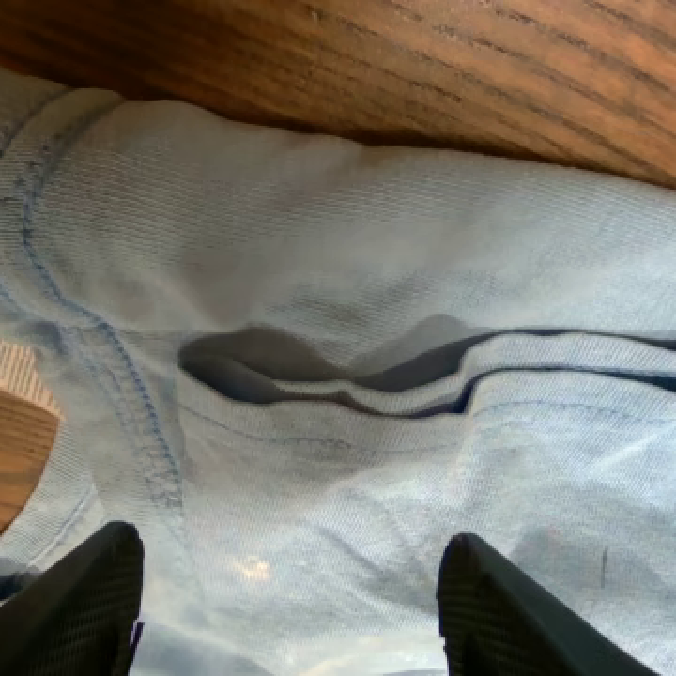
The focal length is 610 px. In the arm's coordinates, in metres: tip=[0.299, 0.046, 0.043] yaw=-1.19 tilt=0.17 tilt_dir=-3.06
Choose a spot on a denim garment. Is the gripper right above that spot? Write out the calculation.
Denim garment: at (391, 348)
Where the gripper would land: (302, 372)
Gap right in the image ≈ 0.018 m
Gap up in the image ≈ 0.008 m
Image right, in the arm's axes = (cos(yaw), sin(yaw)) = (cos(-1.19), sin(-1.19)) = (0.372, -0.928)
Image up, in the arm's axes = (-sin(yaw), cos(yaw)) = (0.928, 0.372)
Move = gap right × image right + gap up × image up = 0.018 × (0.372, -0.928) + 0.008 × (0.928, 0.372) = (0.014, -0.014) m
Goal = tip + move = (0.299, 0.046) + (0.014, -0.014) = (0.313, 0.032) m
Length of the move = √(0.014² + (-0.014)²) = 0.01980 m
Lined up (within 0.02 m)? 0.01980 < 0.02, so yes
